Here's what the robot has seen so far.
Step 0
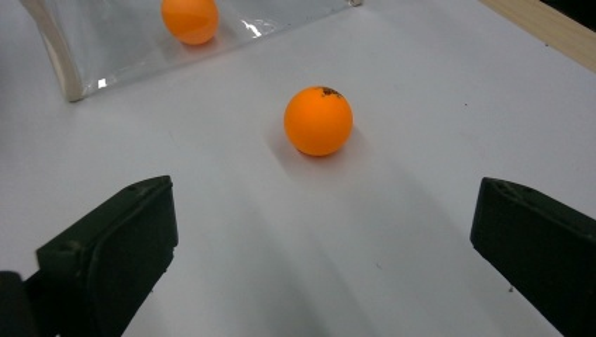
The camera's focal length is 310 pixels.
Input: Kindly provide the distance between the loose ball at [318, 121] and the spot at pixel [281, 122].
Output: 4.5 cm
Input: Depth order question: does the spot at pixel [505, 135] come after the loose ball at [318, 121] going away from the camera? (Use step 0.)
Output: yes
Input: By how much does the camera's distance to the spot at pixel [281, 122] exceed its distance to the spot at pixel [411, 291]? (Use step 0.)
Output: 5.3 cm
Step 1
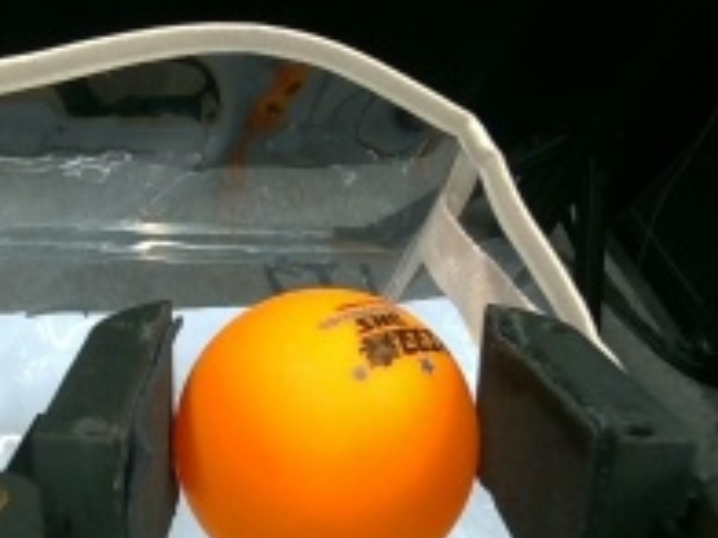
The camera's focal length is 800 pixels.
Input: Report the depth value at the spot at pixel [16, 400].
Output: 37.4 cm
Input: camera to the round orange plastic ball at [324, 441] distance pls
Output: 7.6 cm
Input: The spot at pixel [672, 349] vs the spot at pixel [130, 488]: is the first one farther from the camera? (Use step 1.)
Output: yes
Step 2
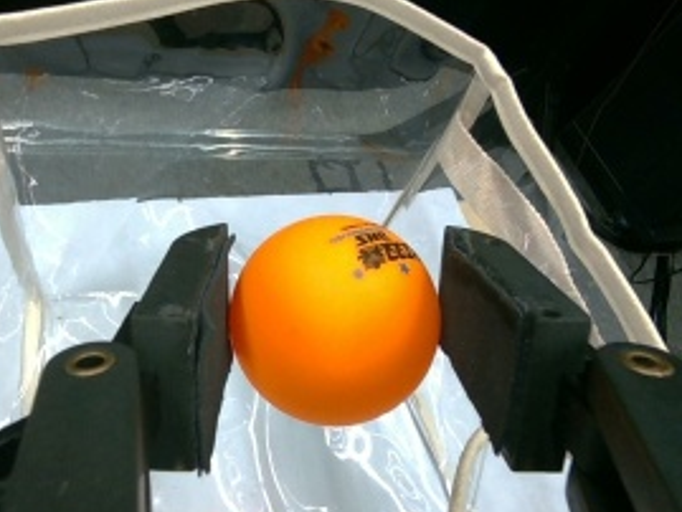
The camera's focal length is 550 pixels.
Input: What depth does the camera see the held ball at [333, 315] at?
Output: 7.8 cm
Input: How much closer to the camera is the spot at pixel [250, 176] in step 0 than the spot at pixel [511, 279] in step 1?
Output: 12.5 cm
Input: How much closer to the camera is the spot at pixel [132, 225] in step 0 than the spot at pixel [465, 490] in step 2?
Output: 8.4 cm
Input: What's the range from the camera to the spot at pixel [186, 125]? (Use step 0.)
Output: 19.7 cm
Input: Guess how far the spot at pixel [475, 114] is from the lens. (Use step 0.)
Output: 20.8 cm
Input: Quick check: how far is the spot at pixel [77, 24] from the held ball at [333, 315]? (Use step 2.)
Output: 16.6 cm
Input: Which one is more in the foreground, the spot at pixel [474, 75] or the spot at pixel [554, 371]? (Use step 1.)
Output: the spot at pixel [554, 371]
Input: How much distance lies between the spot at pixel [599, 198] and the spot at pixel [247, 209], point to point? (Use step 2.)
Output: 136.8 cm
